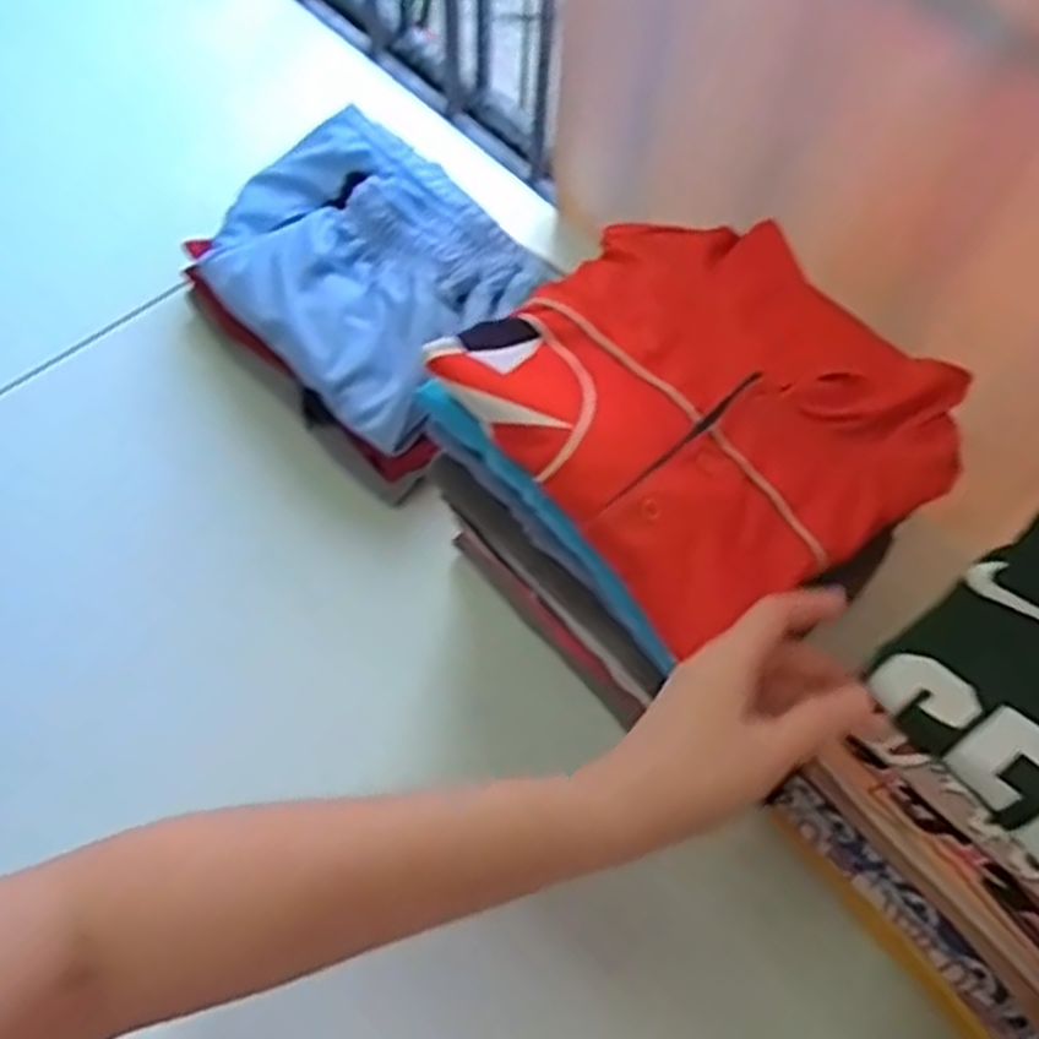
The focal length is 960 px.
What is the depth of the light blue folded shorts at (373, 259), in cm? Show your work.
Opposite edges: (213, 238), (421, 428)
Physical size ≈ 20.3 cm
Size in the image = √((421 − 213)² + (428 − 238)²) = 282 px
Depth = focal length × physical size ÷ size in the image = 960 × 20.3 ÷ 282 = 69.1 cm
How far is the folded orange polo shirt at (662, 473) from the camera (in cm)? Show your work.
Opposite edges: (616, 614), (964, 370)
Physical size ≈ 22.2 cm
Size in the image = √((964 − 616)² + (614 − 370)²) = 425 px
Depth = focal length × physical size ÷ size in the image = 960 × 22.2 ÷ 425 = 50.1 cm
